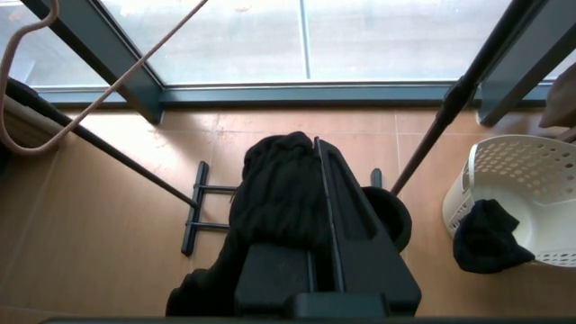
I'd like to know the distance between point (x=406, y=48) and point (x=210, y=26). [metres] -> 0.765 m.
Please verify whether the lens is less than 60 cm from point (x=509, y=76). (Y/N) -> N.
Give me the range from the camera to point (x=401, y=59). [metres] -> 1.198 m.
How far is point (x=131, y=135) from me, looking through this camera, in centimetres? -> 145.3 cm.
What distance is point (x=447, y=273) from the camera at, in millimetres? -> 1033 mm.
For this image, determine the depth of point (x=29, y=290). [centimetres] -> 121.2 cm.
